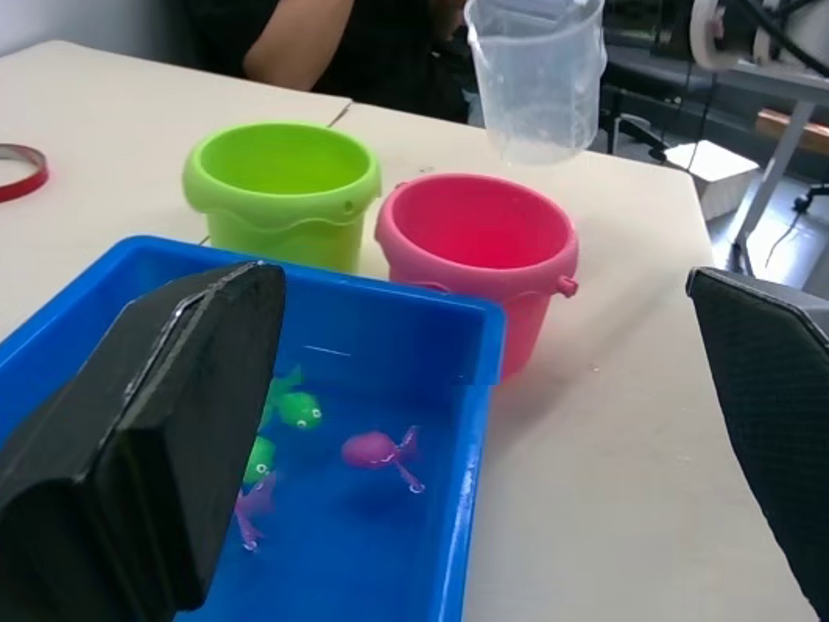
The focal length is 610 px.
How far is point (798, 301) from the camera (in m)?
0.075
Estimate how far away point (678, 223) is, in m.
0.593
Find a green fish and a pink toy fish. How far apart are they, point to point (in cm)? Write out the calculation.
Green fish: pixel (265, 462), depth ~ 27.5 cm
Pink toy fish: pixel (251, 504), depth ~ 25.9 cm
Gap across the image ~ 1.2 cm
Depth gap = 27.5 - 25.9 = 1.6 cm
Total distance = sqrt(gap across the image**2 + depth gap**2) = sqrt(1.2**2 + 1.6**2) = 2.0 cm
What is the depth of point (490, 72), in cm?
39.4
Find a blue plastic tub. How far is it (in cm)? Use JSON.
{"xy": [393, 552], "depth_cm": 25.4}
